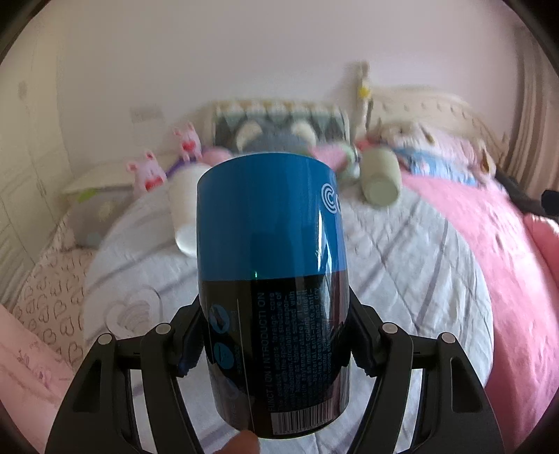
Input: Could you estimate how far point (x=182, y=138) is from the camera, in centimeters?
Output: 78.4 cm.
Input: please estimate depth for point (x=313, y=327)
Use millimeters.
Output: 61 mm.
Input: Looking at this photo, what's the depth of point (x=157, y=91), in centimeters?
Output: 96.3 cm.
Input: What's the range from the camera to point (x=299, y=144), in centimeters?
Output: 88.8 cm.
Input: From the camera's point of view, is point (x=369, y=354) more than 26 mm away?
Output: Yes.
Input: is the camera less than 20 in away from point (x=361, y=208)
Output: Yes.
